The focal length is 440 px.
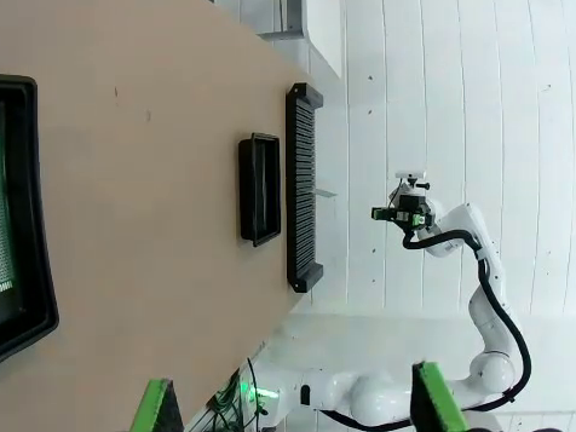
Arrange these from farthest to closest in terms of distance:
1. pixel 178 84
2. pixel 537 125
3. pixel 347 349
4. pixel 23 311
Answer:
pixel 347 349 → pixel 537 125 → pixel 178 84 → pixel 23 311

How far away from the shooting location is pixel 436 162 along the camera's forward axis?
1.960 metres

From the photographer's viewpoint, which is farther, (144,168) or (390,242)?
(390,242)

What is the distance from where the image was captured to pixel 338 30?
1561 millimetres

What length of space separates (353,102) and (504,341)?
147.9cm

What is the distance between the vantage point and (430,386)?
0.121 metres

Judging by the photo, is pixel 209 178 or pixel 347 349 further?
pixel 347 349

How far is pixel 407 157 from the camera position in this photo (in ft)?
6.566

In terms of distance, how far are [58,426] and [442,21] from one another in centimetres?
214.6

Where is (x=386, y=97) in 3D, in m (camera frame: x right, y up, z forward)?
(0.464, 0.570, 2.008)

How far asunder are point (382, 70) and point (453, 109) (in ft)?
1.252

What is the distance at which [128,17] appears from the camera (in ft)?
1.353

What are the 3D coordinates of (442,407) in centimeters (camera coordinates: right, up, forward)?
(4.3, -5.4, 11.0)

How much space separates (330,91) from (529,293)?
1376 mm

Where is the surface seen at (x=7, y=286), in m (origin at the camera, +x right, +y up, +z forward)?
(-0.212, -0.049, 0.281)

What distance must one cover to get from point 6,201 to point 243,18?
220.5 centimetres

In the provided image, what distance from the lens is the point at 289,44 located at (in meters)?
2.073

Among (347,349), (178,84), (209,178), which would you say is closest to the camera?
(178,84)

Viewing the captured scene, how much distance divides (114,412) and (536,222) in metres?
1.969

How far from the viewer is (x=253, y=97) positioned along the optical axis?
76.5 centimetres

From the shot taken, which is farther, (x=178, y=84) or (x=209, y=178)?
(x=209, y=178)

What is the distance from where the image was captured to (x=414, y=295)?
2036mm

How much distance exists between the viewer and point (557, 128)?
176.1cm
